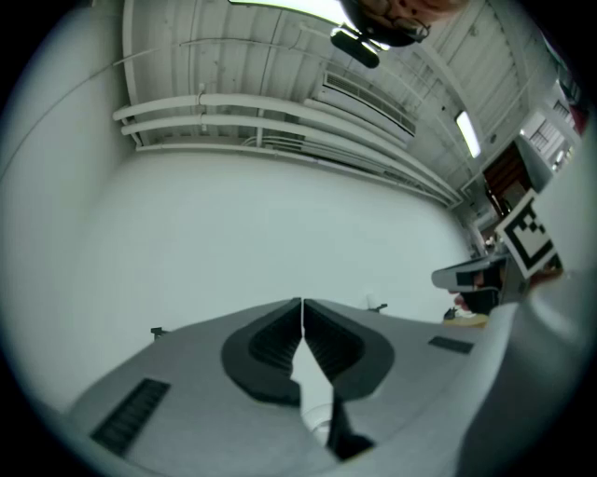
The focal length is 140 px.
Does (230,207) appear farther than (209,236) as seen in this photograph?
Yes

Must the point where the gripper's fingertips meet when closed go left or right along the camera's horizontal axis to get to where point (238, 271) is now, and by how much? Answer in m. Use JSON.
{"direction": "left", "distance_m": 0.350}

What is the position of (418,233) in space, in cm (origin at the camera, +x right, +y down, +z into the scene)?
(157.4, -3.1, 153.8)

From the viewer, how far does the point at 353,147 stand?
129.4 centimetres

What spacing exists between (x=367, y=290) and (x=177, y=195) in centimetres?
155.4

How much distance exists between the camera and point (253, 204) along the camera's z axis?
0.98 metres

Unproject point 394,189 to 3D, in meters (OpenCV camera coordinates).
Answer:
(1.469, -0.719, 1.888)

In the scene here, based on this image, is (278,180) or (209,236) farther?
(278,180)

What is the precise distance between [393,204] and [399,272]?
38.43 inches

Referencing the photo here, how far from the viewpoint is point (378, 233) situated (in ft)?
4.12

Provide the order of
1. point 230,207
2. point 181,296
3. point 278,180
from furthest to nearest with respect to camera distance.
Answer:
point 278,180 > point 230,207 > point 181,296

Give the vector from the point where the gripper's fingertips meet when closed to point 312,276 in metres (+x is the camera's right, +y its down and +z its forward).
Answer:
(0.077, 0.203, 0.755)

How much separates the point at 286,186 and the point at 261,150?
45.4 cm

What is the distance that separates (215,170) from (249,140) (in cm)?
44.2

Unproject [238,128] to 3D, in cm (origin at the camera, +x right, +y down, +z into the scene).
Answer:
(-64.8, -114.5, 120.7)

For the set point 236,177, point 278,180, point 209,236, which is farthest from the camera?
point 278,180

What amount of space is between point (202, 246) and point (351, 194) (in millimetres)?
1399

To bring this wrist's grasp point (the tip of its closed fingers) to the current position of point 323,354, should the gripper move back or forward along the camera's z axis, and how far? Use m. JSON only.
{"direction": "back", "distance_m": 0.028}

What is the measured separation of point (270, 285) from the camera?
759mm

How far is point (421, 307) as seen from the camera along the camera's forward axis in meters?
0.97

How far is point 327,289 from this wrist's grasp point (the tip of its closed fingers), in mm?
813

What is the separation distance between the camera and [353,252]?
3.435 feet

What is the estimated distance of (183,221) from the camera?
0.75 m

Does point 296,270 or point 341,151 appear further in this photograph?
point 341,151

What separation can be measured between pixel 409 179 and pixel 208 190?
2.95 metres

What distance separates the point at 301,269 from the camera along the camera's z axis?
2.825ft

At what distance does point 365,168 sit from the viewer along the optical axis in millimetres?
1675
